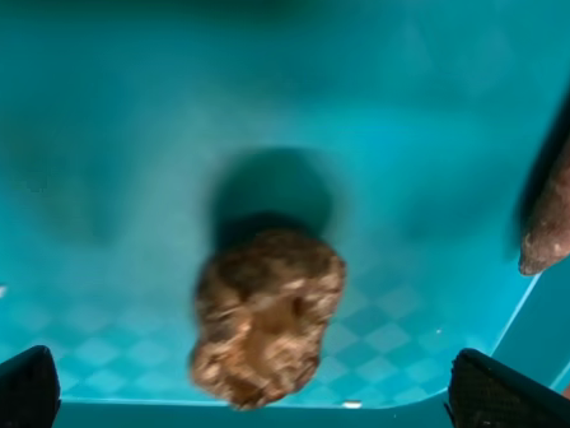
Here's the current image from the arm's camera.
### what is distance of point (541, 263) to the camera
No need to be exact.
0.11 m

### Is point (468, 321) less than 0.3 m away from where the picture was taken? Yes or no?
yes

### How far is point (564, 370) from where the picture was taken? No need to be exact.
0.13 m

